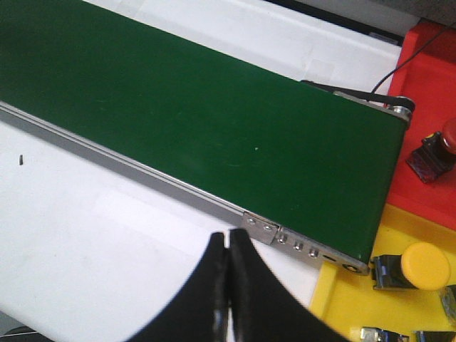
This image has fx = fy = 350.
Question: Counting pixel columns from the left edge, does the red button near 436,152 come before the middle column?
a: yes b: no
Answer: b

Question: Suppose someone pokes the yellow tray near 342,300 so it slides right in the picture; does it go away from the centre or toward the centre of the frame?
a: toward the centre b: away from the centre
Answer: b

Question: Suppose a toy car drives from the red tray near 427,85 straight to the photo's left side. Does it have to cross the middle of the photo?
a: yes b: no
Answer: a

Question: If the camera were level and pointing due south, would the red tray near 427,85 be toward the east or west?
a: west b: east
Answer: a

